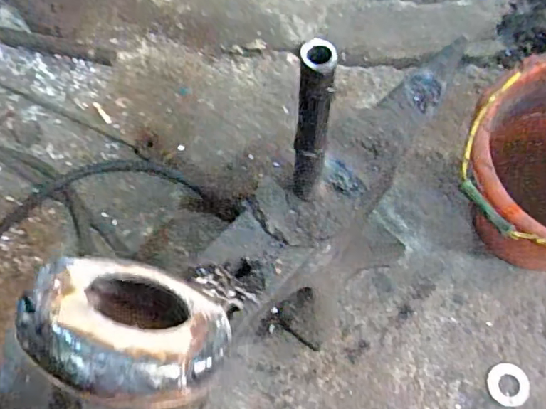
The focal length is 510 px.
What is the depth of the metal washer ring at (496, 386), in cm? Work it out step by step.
Edges: (507, 362), (507, 407)
Physical span ≈ 6.0 cm
Apparent span = 407 - 362 = 45 px
Depth = focal length × physical span / apparent span = 510 × 6.0 / 45 = 68.0 cm
